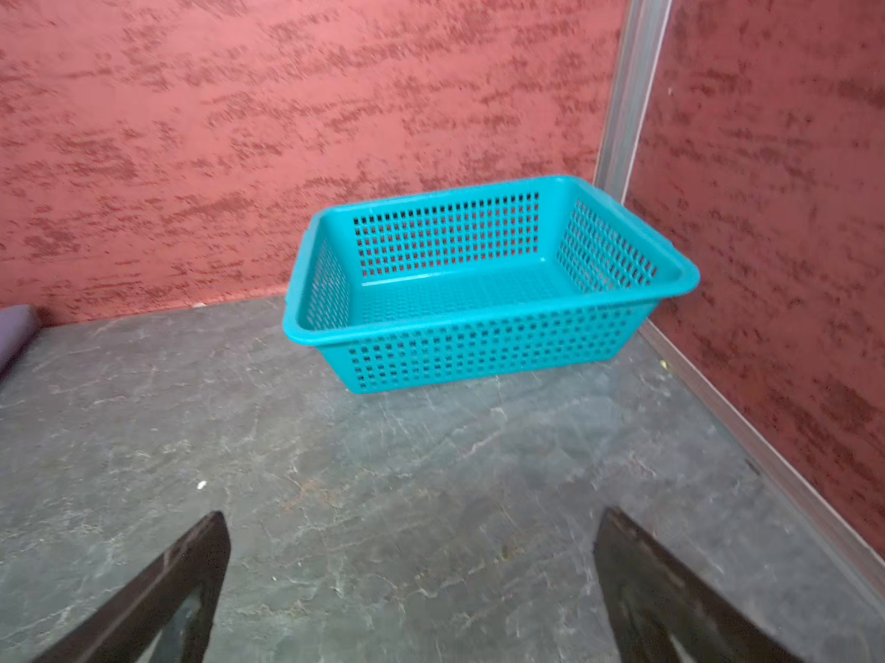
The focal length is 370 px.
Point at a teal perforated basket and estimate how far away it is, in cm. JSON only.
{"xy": [514, 276], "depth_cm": 51.1}
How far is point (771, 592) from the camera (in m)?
0.231
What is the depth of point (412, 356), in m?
0.339
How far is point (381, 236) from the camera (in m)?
0.507
